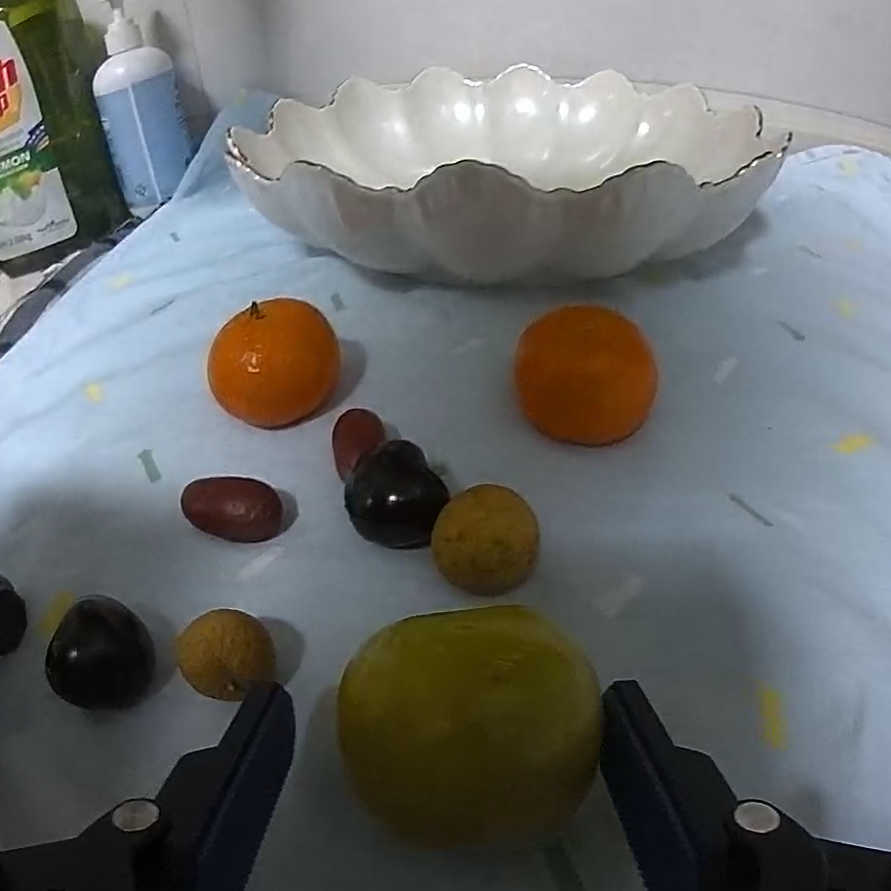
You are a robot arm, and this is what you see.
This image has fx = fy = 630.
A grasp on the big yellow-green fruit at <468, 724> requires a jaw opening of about 4.4 cm.
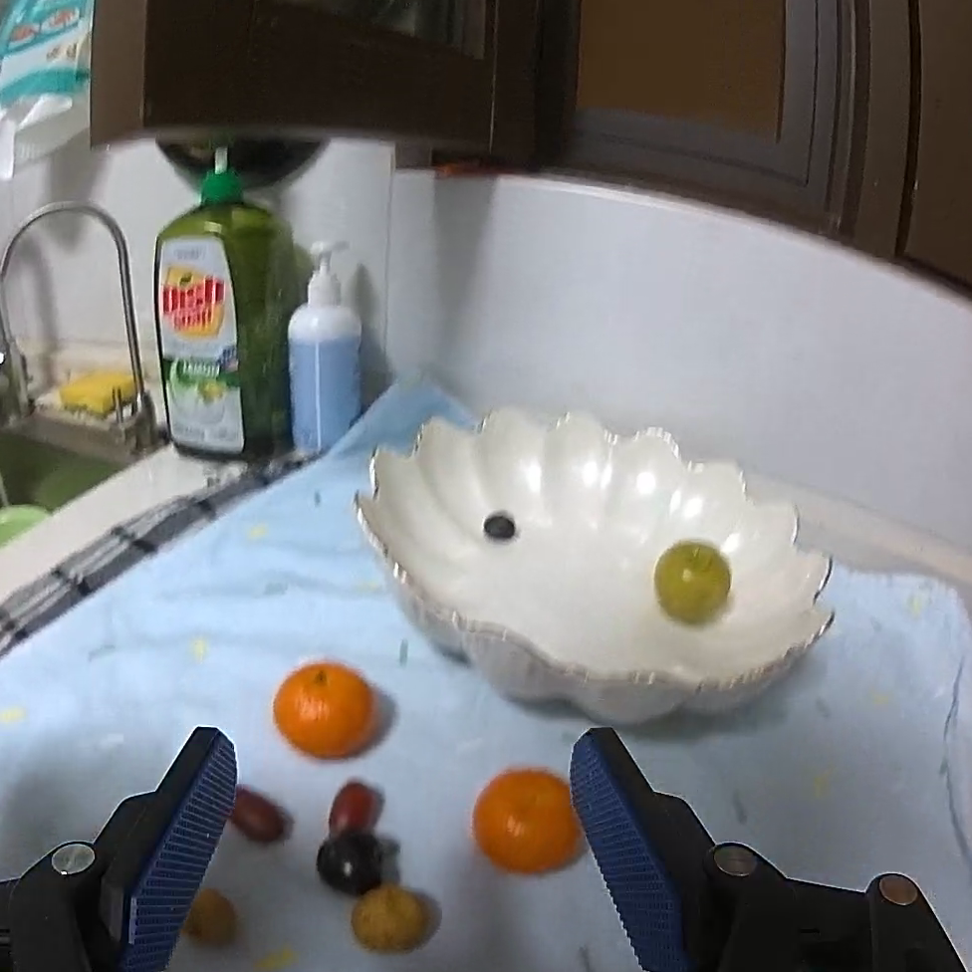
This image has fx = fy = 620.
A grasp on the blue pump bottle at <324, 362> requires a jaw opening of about 5.7 cm.
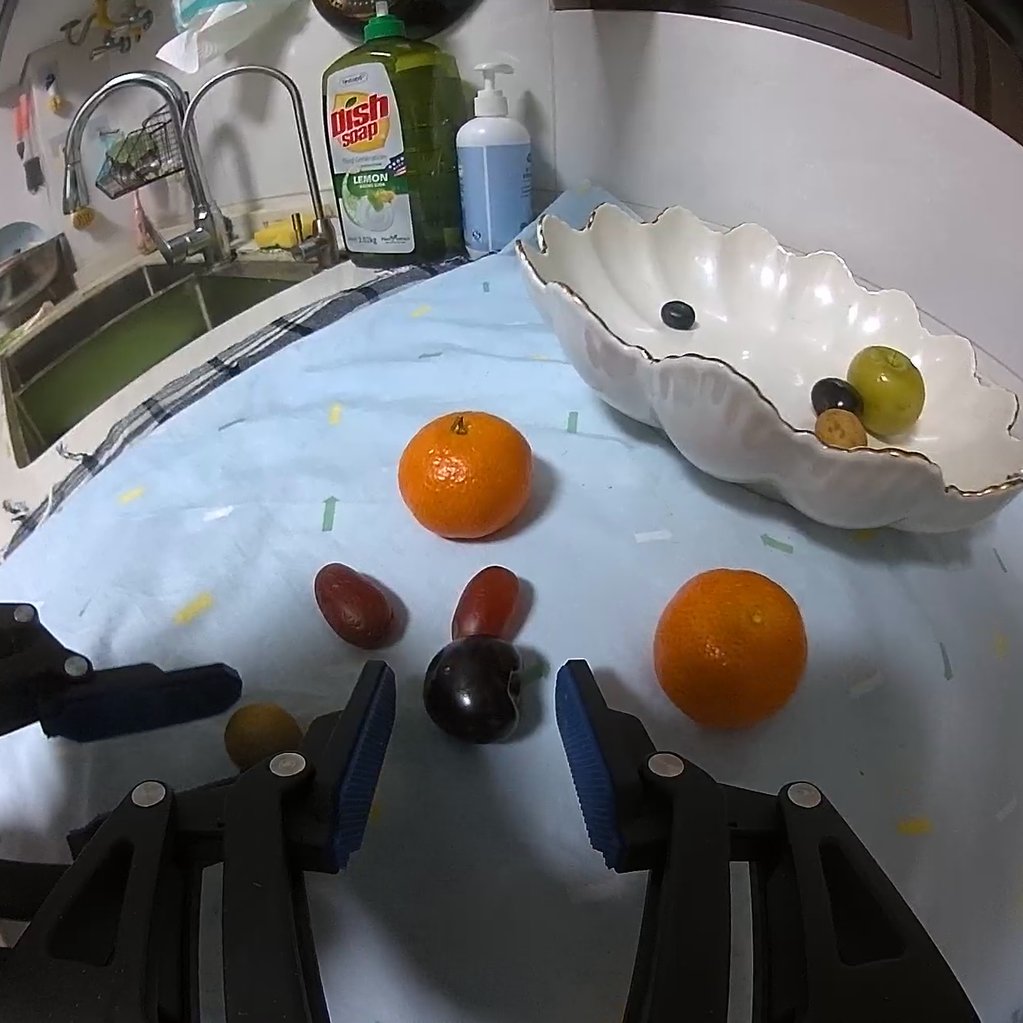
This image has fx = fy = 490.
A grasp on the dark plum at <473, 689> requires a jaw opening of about 2.5 cm.
